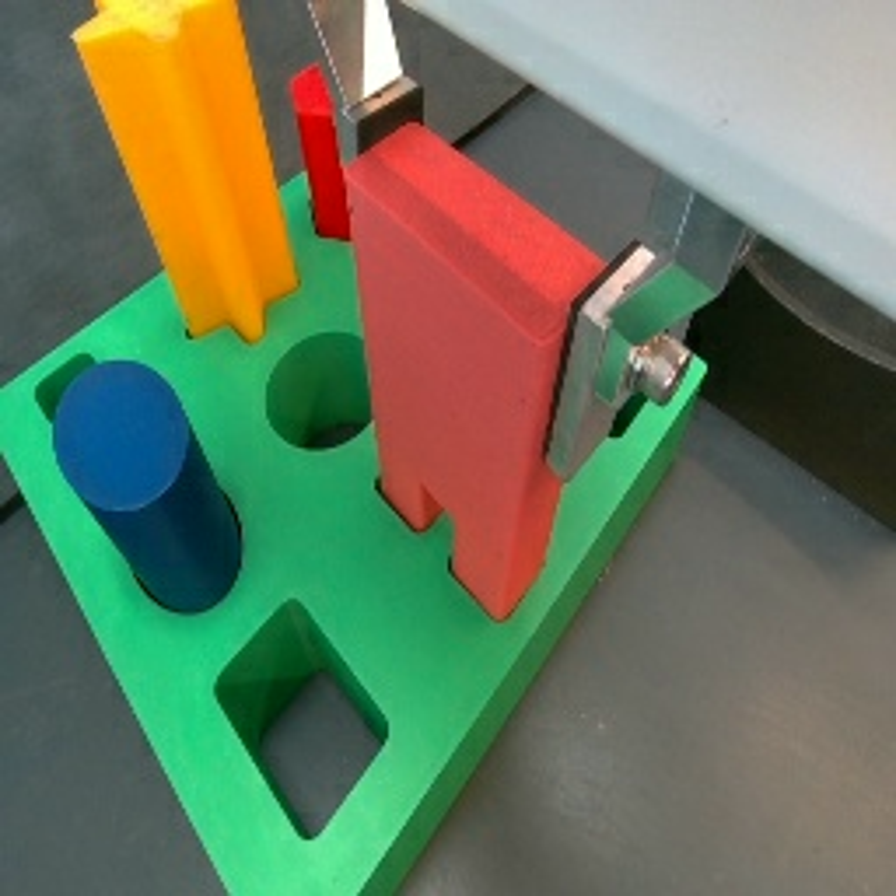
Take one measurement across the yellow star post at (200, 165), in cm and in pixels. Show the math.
Physical size ≈ 5.2 cm
Edge pixels: (130, 181), (267, 150)
Apparent size = √((267 - 130)² + (181 - 150)²) = 140 px
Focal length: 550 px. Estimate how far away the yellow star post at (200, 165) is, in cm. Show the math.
Distance from the camera = focal length × physical size / apparent size = 550 × 5.2 / 140 = 20.4 cm
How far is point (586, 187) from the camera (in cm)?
38.8
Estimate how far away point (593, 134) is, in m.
0.420
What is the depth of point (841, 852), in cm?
19.4
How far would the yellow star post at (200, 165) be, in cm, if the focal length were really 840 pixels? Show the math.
Distance from the camera = focal length × physical size / apparent size = 840 × 5.2 / 140 = 31.2 cm
